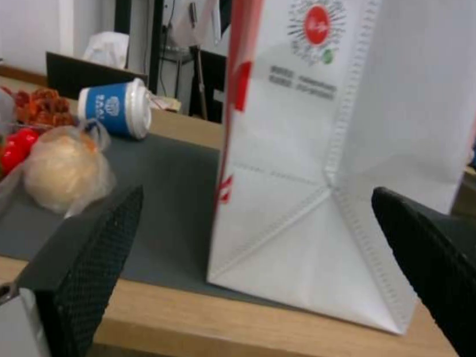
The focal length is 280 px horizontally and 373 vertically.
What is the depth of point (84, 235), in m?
0.082
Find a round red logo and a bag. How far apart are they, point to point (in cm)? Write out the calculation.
Round red logo: pixel (317, 20), depth ≈ 20.8 cm
Bag: pixel (359, 85), depth ≈ 21.6 cm
Gap across the image ≈ 4.9 cm
Depth gap = 21.6 − 20.8 = 0.8 cm
Total distance = √(gap across the image² + depth gap²) = √(4.9² + 0.8²) = 5.0 cm
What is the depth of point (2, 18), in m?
0.712
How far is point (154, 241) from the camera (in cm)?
29.4
